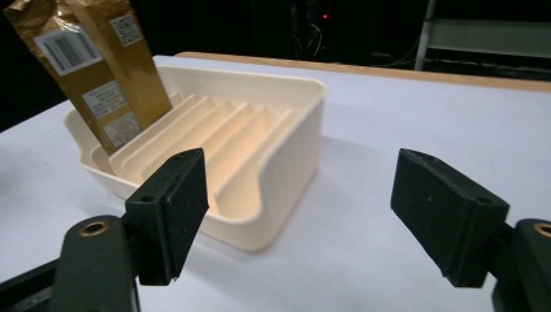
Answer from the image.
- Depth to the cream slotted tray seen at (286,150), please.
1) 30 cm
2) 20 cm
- 2) 20 cm
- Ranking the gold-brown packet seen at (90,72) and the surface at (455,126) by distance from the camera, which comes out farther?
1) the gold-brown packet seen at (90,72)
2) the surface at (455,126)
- 2) the surface at (455,126)
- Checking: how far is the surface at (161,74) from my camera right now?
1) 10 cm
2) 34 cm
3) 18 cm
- 2) 34 cm
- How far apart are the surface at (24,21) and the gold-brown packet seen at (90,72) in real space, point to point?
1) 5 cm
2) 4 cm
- 1) 5 cm
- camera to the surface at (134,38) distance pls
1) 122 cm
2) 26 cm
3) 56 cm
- 2) 26 cm
